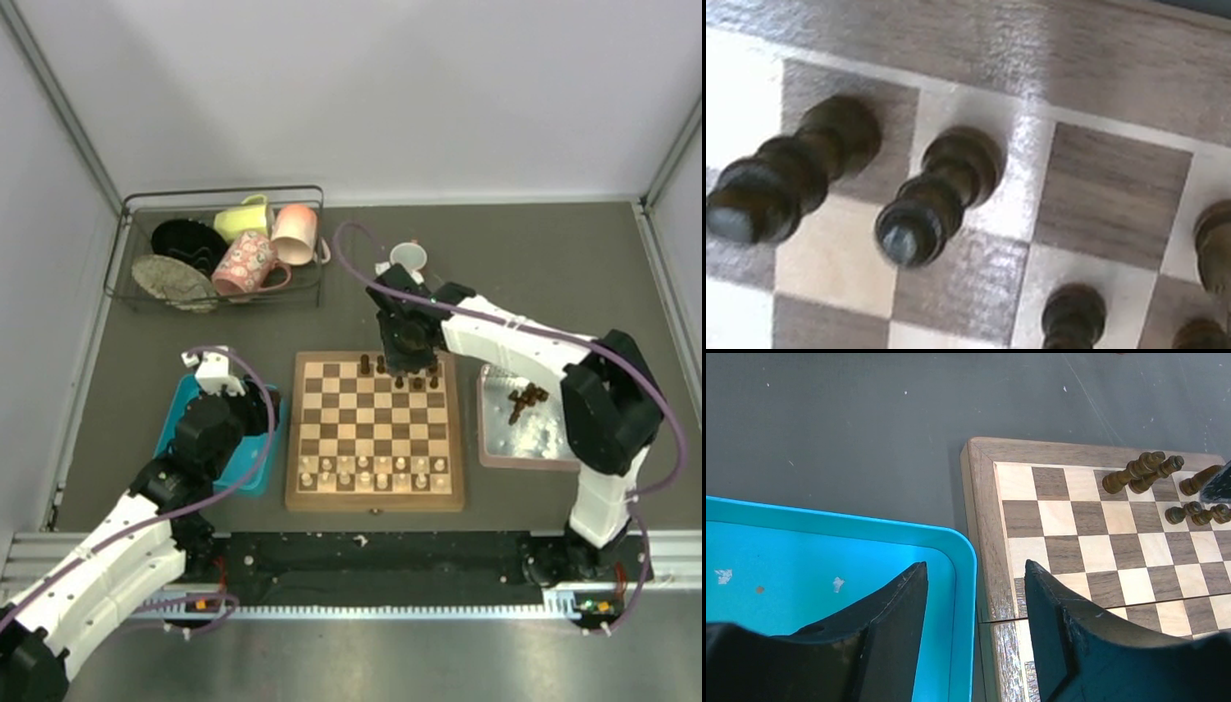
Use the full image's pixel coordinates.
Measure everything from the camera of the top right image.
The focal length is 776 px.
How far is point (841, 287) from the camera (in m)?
0.192
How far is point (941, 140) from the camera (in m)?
0.164
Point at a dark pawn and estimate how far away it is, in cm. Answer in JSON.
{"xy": [1072, 329], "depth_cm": 17.2}
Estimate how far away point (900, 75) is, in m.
0.168
